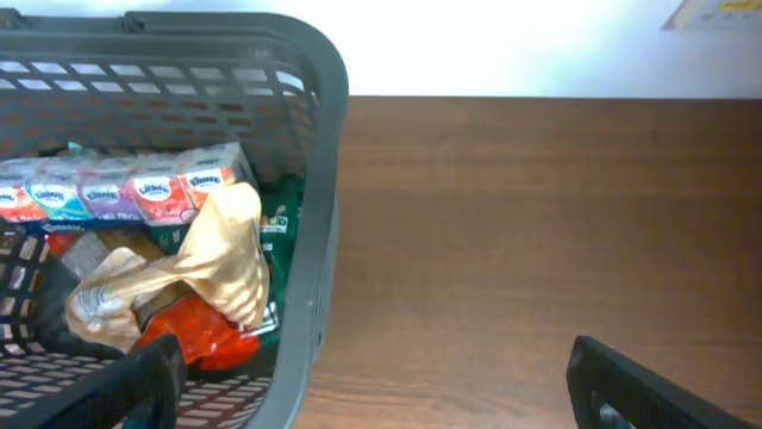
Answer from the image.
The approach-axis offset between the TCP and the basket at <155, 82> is 11.0 in.
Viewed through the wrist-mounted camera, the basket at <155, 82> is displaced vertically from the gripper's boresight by 1.4 in up.
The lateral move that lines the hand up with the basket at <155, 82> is 7.7 in to the left.
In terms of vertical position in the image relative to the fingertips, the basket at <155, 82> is further up.
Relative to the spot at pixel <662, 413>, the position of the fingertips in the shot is higher.
